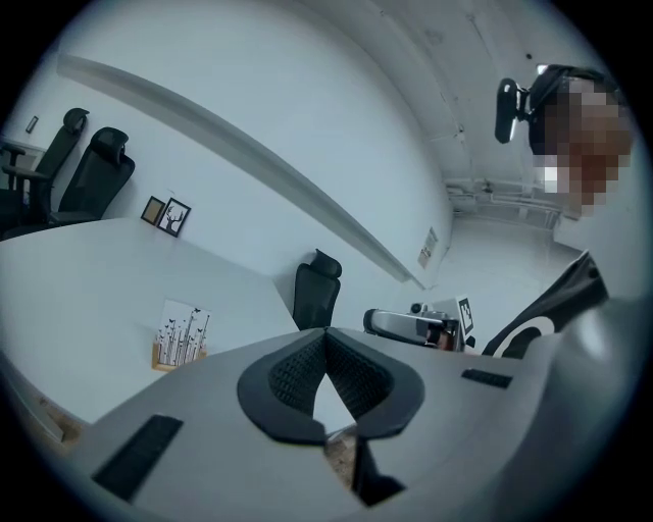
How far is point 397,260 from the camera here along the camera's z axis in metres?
1.62

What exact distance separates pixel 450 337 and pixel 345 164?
45.66 inches

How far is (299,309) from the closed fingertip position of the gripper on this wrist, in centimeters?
95.8

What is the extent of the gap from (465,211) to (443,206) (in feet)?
2.22

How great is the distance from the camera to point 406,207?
4.887 ft

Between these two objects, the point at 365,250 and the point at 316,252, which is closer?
the point at 316,252

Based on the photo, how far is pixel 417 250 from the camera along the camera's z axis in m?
1.80

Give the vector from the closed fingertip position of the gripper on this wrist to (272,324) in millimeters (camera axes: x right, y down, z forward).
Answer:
(-210, 201, 439)

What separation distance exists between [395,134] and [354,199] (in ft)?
3.01

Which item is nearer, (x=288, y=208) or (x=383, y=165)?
(x=288, y=208)

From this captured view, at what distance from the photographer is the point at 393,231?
144.4 centimetres

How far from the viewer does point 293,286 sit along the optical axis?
3.914 ft

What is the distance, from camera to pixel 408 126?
1.27 metres

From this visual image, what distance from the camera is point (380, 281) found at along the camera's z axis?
175.8 cm

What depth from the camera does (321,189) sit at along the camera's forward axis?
0.96m

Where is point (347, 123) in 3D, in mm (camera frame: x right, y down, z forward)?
(165, -1021, 936)

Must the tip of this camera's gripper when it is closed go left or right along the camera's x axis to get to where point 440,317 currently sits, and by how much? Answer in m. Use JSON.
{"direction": "right", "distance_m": 0.153}

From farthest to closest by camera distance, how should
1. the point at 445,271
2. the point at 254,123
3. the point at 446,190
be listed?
the point at 445,271 > the point at 446,190 > the point at 254,123

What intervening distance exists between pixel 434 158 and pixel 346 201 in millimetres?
1752

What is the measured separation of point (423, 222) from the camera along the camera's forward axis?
69.09 inches

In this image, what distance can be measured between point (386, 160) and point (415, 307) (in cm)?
143.9

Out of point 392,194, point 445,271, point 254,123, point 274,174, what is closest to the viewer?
point 254,123

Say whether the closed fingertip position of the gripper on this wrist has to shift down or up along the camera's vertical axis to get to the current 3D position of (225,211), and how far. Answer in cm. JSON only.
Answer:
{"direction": "up", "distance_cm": 34.9}

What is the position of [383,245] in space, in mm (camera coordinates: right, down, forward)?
(546, -130, 1404)

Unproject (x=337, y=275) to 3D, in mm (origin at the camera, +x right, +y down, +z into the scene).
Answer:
(98, 143, 1284)

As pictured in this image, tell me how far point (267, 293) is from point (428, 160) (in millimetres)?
2318

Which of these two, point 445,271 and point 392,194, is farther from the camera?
point 445,271
